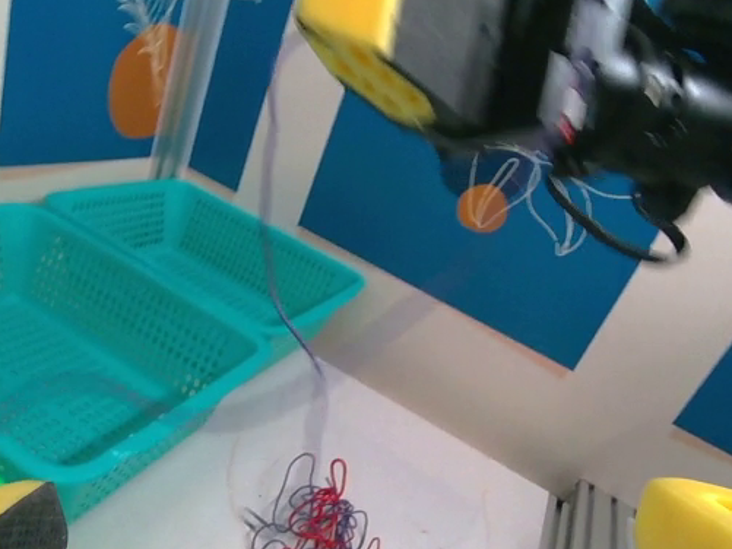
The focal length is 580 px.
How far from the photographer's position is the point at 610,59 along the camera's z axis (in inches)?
7.90

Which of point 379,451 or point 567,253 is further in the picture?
point 567,253

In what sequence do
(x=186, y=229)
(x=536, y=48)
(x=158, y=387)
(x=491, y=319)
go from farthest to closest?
(x=186, y=229) > (x=491, y=319) > (x=158, y=387) > (x=536, y=48)

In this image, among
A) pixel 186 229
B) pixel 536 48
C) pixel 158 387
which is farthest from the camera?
pixel 186 229

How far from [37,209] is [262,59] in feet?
1.180

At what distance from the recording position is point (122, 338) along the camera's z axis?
59.6 cm

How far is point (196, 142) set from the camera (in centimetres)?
86.3

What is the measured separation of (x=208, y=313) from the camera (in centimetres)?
56.2

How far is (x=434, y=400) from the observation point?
0.796m

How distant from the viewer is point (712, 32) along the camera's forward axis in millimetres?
240

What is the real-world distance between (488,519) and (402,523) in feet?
0.355

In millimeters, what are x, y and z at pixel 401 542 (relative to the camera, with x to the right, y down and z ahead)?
(33, 251, 530)

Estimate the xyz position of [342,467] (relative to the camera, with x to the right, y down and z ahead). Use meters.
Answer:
(-0.025, 0.201, 0.590)

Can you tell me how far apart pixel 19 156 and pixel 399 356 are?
537mm

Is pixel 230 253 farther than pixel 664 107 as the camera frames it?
Yes

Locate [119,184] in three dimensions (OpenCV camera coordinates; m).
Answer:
(-0.336, -0.122, 0.768)

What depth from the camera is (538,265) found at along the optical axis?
706 mm

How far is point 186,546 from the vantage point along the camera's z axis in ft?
1.443

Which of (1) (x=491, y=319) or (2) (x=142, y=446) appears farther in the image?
(1) (x=491, y=319)

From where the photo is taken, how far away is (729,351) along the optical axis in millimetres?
645

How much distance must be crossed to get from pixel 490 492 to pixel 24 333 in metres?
0.535

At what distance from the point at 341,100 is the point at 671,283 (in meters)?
0.456

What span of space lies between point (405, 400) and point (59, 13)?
0.638 m
